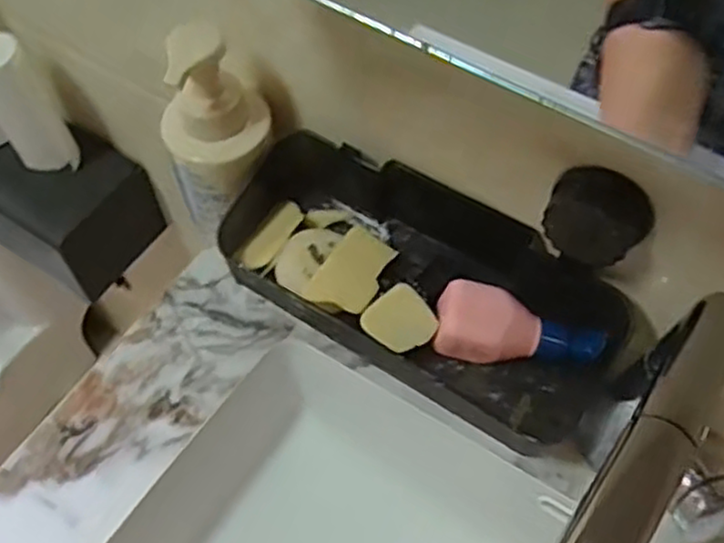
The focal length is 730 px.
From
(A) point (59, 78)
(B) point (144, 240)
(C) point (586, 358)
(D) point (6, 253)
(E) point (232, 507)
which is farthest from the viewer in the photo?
(D) point (6, 253)

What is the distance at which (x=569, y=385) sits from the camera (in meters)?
0.48

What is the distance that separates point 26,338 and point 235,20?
3.115ft

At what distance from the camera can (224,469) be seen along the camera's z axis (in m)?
0.58

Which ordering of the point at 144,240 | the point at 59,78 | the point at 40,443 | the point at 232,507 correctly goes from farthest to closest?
the point at 144,240 > the point at 59,78 > the point at 232,507 > the point at 40,443

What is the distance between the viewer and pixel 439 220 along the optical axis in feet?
1.87

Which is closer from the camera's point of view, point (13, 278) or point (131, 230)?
point (131, 230)

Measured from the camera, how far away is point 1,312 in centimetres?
121.6

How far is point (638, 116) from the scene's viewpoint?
1.574 ft

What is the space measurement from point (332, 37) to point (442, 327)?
20.8 cm

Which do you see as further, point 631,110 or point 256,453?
point 256,453

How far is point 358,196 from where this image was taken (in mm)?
562

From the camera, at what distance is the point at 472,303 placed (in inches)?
18.17

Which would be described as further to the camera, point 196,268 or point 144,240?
point 144,240

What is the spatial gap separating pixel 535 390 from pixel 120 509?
29.3cm

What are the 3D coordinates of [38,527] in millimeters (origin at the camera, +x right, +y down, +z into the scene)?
(-220, 175, 492)

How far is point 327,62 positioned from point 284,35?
0.113 feet

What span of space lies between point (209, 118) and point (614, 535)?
35.2 cm

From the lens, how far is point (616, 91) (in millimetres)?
489

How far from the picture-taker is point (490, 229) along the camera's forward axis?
0.57 meters

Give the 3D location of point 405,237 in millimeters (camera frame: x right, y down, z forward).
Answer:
(33, -26, 545)

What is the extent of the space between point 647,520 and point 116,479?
360mm

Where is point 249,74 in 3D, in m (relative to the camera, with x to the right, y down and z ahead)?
(-0.081, -0.141, 0.520)
